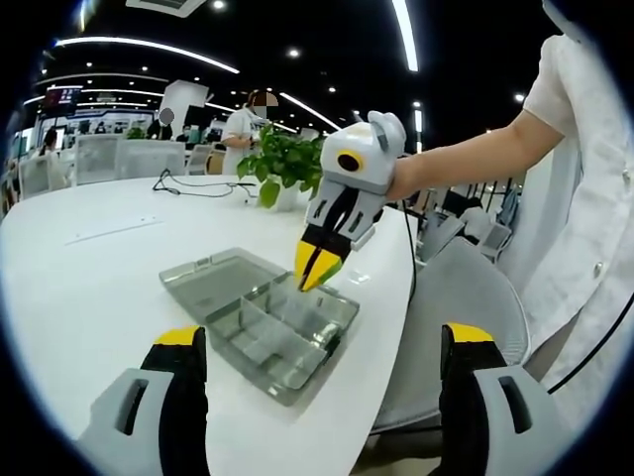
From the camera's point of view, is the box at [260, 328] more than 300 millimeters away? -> No
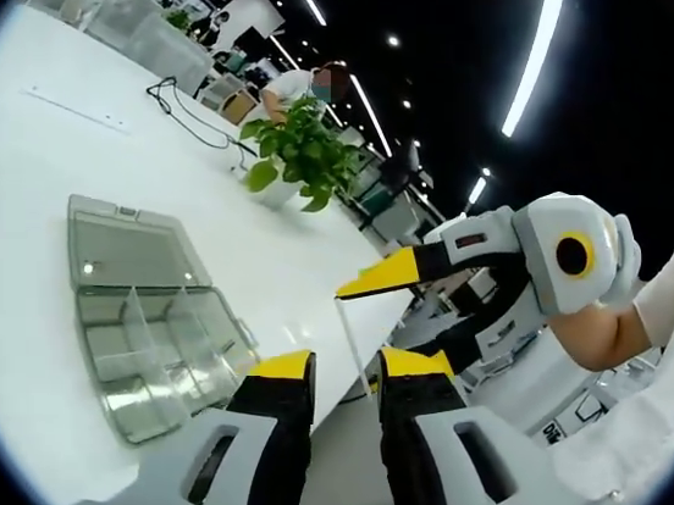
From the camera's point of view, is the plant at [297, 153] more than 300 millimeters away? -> Yes
